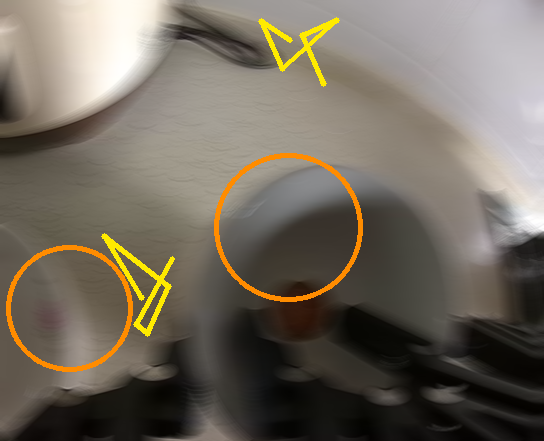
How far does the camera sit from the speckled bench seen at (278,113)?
29.1 cm.
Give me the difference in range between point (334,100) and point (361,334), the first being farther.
22.1 cm.
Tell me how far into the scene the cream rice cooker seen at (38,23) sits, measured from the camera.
9.4 cm.
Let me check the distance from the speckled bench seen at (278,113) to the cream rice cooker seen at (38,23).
23.4 cm.
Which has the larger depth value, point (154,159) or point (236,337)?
Point (154,159).
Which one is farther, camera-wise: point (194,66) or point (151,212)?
Point (194,66).
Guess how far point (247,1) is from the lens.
29.5 cm.
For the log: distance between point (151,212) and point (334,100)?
26.0 cm.
